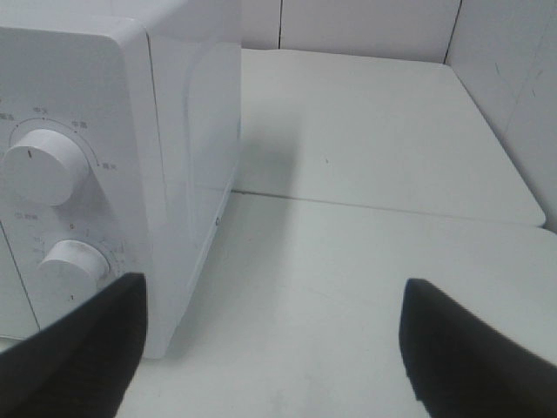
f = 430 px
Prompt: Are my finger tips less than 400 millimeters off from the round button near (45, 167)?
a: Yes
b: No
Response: a

